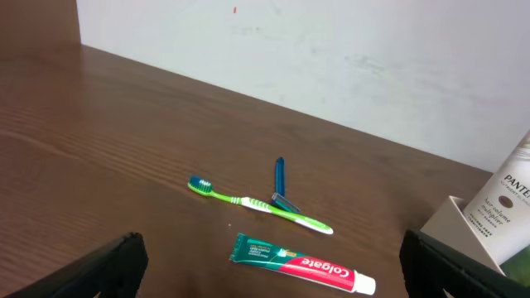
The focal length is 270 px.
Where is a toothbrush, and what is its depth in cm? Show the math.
Position in the image: (199, 185)
Opposite edges: (189, 182), (331, 234)
Span in the image = sqrt((331 - 189)^2 + (234 - 182)^2) = 151 px
Real span: about 18.4 cm
Depth = focal length * real span / span in the image = 270 * 18.4 / 151 = 32.9 cm
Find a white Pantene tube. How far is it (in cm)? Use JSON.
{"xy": [498, 210], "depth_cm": 24.4}
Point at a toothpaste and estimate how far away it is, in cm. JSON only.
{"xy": [254, 252], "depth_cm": 26.8}
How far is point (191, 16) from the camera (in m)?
0.558
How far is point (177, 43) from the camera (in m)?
0.592
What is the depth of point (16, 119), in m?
0.361
